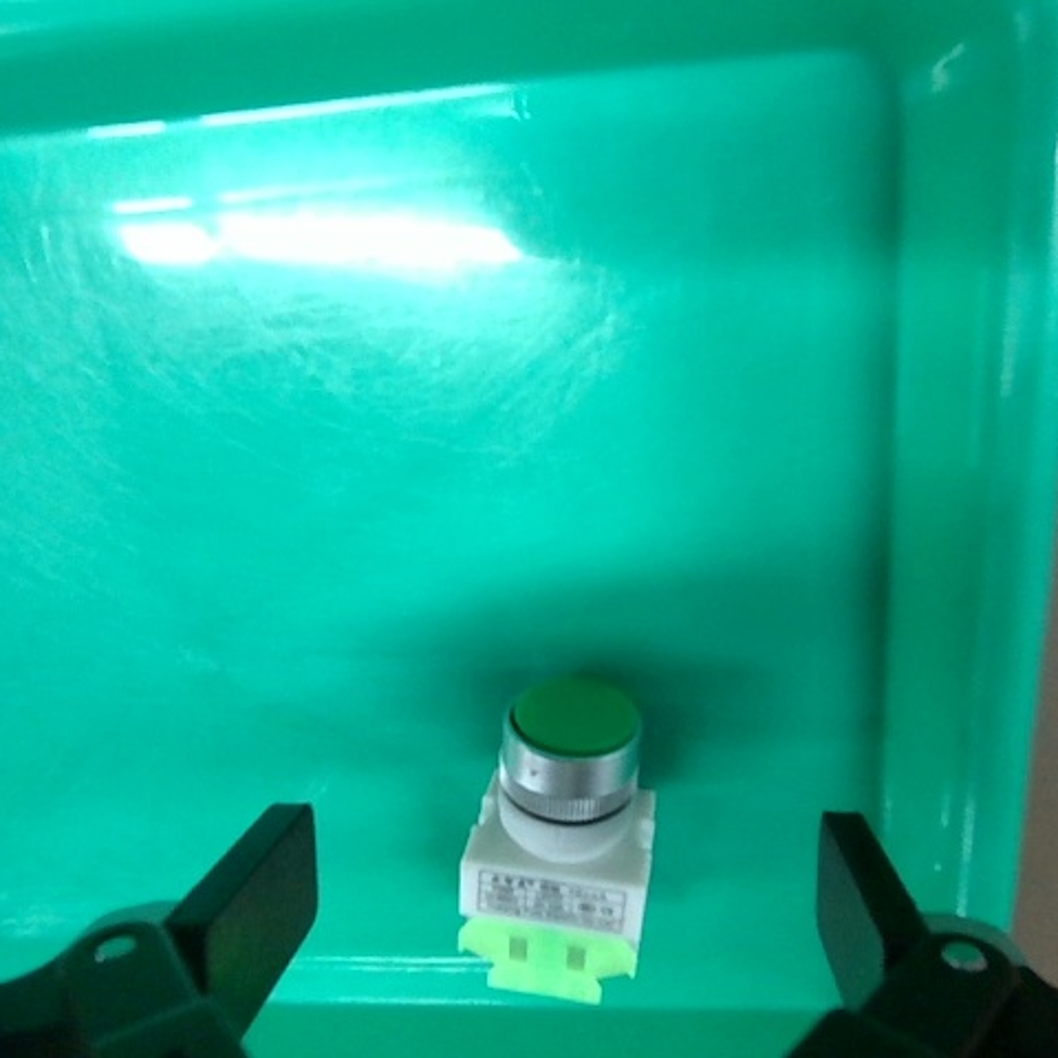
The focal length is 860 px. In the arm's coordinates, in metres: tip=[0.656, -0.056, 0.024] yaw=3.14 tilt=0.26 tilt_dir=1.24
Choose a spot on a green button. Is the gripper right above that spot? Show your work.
Green button: pixel (574, 717)
Going straight down, the gripper lands at: (568, 861)
Offset right in the image ≈ 0.001 m
Offset up in the image ≈ 0.027 m
Image right, in the arm's axes = (cos(yaw), sin(yaw)) = (cos(3.14), sin(3.14)) = (-1.000, 0.002)
Image up, in the arm's axes = (-sin(yaw), cos(yaw)) = (-0.002, -1.000)
Move = offset right × image right + offset up × image up = 0.001 × (-1.000, 0.002) + 0.027 × (-0.002, -1.000) = (-0.001, -0.027) m
Target = tip + move = (0.656, -0.056) + (-0.001, -0.027) = (0.655, -0.083) m
Distance to move = √((-0.001)² + (-0.027)²) = 0.027 m
Lined up (within 0.02 m)? 0.027 ≥ 0.02, so no
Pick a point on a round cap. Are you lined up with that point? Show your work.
Round cap: pixel (567, 770)
Going straight down, the gripper lands at: (568, 861)
Offset right in the image ≈ 0.001 m
Offset up in the image ≈ 0.022 m
Image right, in the arm's axes = (cos(yaw), sin(yaw)) = (cos(3.14), sin(3.14)) = (-1.000, 0.002)
Image up, in the arm's axes = (-sin(yaw), cos(yaw)) = (-0.002, -1.000)
Move = offset right × image right + offset up × image up = 0.001 × (-1.000, 0.002) + 0.022 × (-0.002, -1.000) = (-0.001, -0.022) m
Target = tip + move = (0.656, -0.056) + (-0.001, -0.022) = (0.655, -0.078) m
Distance to move = √((-0.001)² + (-0.022)²) = 0.022 m
Lined up (within 0.02 m)? 0.022 ≥ 0.02, so no
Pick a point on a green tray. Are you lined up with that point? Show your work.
Green tray: pixel (397, 362)
Going straight down, the gripper lands at: (568, 861)
Offset right in the image ≈ -0.031 m
Offset up in the image ≈ 0.092 m
Image right, in the arm's axes = (cos(yaw), sin(yaw)) = (cos(3.14), sin(3.14)) = (-1.000, 0.002)
Image up, in the arm's axes = (-sin(yaw), cos(yaw)) = (-0.002, -1.000)
Move = offset right × image right + offset up × image up = -0.031 × (-1.000, 0.002) + 0.092 × (-0.002, -1.000) = (0.031, -0.092) m
Target = tip + move = (0.656, -0.056) + (0.031, -0.092) = (0.687, -0.148) m
Distance to move = √(0.031² + (-0.092)²) = 0.097 m
Lined up (within 0.02 m)? 0.097 ≥ 0.02, so no
